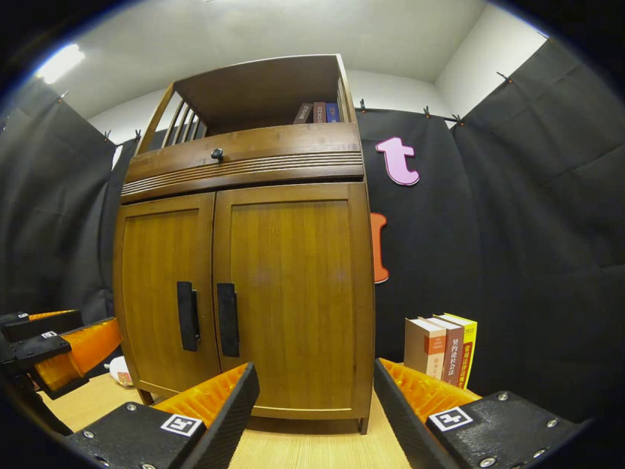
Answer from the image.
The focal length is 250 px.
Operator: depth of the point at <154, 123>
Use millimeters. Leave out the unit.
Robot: 558
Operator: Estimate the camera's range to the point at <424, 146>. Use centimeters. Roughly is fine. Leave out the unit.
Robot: 106
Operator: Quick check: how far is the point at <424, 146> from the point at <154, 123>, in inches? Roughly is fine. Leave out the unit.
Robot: 46
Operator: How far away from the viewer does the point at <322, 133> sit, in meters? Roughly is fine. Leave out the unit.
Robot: 0.48
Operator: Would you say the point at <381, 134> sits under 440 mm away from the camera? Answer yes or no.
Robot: no
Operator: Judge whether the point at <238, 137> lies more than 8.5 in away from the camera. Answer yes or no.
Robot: yes
